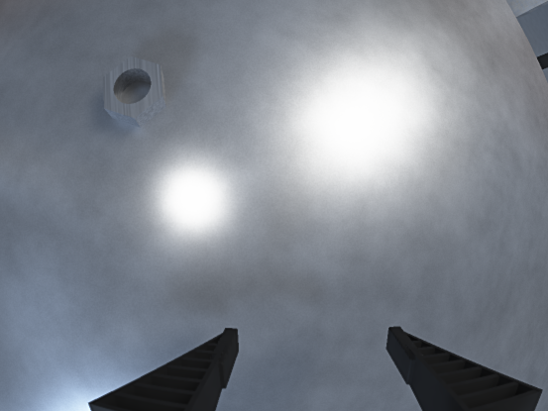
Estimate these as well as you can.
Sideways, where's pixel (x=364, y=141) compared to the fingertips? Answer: 0.035 m to the right
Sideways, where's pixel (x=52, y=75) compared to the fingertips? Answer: 0.156 m to the left
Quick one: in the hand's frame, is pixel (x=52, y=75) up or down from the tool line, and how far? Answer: 0.146 m up
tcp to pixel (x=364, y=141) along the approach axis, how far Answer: ~0.060 m
